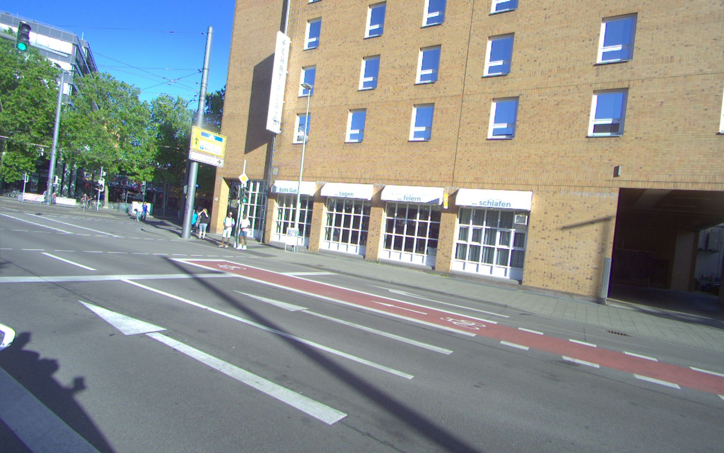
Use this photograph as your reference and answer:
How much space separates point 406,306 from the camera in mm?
9320

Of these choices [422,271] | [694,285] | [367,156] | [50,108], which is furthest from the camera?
[50,108]

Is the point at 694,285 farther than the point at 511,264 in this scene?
Yes

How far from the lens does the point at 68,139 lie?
5353 centimetres

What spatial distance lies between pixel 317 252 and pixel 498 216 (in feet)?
32.8

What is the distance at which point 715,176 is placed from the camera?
12636mm

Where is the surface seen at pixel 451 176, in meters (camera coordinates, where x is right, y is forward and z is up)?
(4.10, 17.42, 2.70)

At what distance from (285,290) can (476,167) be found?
1125cm

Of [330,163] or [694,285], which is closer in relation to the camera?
[330,163]

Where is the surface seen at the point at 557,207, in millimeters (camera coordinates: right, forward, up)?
(7834, 15052, 1122)

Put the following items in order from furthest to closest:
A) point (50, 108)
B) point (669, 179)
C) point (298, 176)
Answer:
1. point (50, 108)
2. point (298, 176)
3. point (669, 179)

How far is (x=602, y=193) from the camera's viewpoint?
1428 cm

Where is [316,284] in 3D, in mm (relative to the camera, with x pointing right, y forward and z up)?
(-1389, 10992, -1344)

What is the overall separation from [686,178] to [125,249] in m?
19.8

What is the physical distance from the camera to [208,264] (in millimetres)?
12117

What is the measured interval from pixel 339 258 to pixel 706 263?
30369 millimetres

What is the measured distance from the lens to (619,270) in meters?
25.2

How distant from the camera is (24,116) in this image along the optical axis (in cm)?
4577

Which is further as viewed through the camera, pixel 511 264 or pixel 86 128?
pixel 86 128

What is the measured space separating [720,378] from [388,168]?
583 inches

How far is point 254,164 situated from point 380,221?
33.9ft

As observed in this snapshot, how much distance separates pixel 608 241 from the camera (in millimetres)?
14112

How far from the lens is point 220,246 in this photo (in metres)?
19.6
